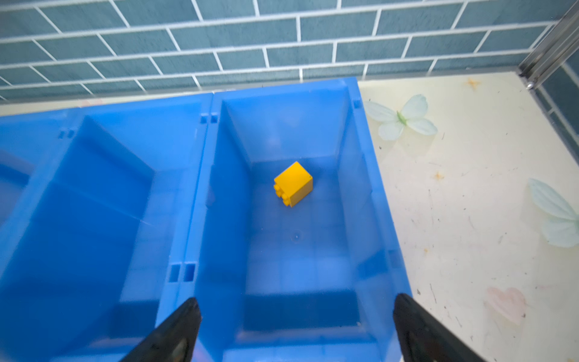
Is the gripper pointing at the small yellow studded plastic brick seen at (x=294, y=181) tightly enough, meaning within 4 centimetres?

yes

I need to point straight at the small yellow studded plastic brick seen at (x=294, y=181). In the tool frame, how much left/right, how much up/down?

right 0.2 centimetres, down 2.2 centimetres

